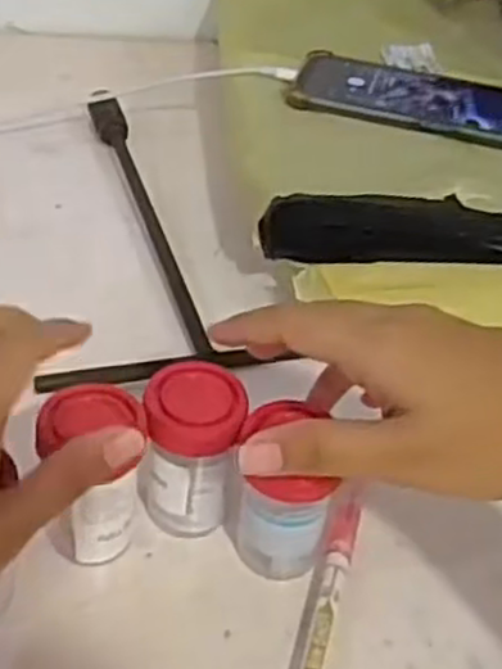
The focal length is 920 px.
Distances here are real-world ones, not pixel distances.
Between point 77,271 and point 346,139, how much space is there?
195 millimetres

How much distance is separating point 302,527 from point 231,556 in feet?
0.128

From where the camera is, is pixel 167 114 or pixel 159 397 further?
pixel 167 114

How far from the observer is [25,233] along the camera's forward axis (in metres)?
0.582

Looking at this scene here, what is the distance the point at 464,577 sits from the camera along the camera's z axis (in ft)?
1.367

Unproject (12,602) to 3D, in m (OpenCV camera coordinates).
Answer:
(-0.096, 0.107, 0.381)

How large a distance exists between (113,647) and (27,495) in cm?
9.5

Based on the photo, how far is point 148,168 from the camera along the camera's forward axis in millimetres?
649

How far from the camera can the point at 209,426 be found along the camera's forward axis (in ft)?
1.251

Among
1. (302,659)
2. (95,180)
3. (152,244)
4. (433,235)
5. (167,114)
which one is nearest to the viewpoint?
(302,659)

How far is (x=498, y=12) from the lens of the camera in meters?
0.756

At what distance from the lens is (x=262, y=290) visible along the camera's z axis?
55.5cm

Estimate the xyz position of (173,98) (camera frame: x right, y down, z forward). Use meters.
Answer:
(-0.064, -0.196, 0.746)

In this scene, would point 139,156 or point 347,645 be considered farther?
point 139,156

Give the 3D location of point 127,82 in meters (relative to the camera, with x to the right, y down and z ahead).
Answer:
(-0.104, -0.213, 0.760)

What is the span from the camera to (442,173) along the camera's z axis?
0.558 metres

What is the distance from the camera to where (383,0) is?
2.483 feet

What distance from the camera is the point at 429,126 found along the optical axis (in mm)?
598

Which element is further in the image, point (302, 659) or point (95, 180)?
point (95, 180)

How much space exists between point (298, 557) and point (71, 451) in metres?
0.126

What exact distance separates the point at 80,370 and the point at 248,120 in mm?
222

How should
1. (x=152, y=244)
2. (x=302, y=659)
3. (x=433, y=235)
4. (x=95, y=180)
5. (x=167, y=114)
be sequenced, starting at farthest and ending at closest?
(x=167, y=114), (x=95, y=180), (x=152, y=244), (x=433, y=235), (x=302, y=659)

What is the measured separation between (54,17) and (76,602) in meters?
0.580
